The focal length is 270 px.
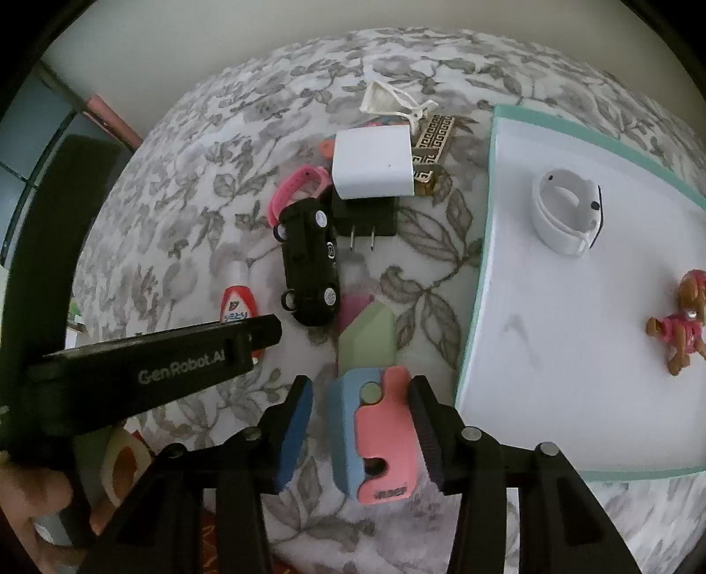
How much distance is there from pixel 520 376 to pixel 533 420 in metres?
0.026

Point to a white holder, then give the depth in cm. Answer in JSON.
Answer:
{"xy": [567, 212], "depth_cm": 13.3}

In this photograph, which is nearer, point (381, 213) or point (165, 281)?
point (381, 213)

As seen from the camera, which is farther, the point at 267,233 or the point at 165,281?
the point at 165,281

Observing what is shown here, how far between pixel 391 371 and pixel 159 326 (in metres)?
0.234

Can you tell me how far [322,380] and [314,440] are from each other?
1.47 inches

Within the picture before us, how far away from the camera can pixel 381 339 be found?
0.133m

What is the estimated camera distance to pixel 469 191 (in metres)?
0.161

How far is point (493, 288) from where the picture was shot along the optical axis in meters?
0.139

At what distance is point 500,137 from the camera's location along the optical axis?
0.521ft

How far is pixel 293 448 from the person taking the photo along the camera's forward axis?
80 mm

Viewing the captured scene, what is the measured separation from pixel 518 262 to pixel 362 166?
10.3 centimetres

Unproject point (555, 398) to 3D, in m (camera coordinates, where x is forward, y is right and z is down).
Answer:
(0.114, 0.107, 0.048)

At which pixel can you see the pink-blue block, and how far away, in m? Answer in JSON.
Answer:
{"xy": [374, 441], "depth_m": 0.107}

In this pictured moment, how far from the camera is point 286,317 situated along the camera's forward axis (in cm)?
17.5

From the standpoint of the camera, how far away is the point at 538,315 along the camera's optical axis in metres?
0.127

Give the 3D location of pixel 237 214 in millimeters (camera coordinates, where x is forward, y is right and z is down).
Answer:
(217, -109, -87)

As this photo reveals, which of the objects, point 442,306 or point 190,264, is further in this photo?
point 190,264

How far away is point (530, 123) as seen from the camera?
13.8 centimetres
